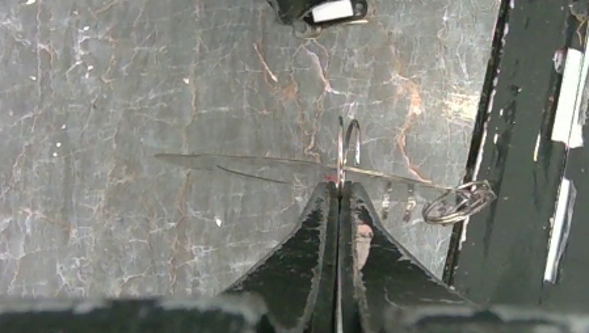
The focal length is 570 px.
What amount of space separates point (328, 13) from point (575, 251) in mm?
238

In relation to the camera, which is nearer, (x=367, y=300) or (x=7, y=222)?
(x=367, y=300)

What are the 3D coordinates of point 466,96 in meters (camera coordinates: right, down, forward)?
(0.124, -0.051, 0.396)

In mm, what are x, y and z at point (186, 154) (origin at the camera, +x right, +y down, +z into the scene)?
(-76, -10, 416)

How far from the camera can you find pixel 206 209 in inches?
16.15

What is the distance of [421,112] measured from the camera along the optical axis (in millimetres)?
399

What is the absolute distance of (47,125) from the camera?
431mm

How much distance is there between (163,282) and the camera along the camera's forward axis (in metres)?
0.408

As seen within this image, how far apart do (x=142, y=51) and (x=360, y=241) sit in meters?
0.361

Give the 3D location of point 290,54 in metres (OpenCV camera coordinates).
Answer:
(-0.002, -0.083, 0.415)

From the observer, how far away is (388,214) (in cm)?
39.5

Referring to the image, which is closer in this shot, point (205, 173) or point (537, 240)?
point (537, 240)

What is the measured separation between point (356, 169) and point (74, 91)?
216mm

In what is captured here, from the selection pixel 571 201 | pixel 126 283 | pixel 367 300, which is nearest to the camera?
pixel 367 300

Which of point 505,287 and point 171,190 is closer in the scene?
point 505,287

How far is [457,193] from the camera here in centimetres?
39.1

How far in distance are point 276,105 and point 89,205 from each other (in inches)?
5.90

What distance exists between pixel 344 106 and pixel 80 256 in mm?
213

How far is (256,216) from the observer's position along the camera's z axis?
15.96 inches

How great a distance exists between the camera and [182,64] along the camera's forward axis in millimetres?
424

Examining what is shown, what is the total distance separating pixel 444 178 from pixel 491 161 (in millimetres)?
36

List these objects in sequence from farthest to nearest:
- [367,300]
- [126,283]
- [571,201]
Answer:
[126,283]
[571,201]
[367,300]

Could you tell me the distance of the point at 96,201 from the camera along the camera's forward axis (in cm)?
42.0
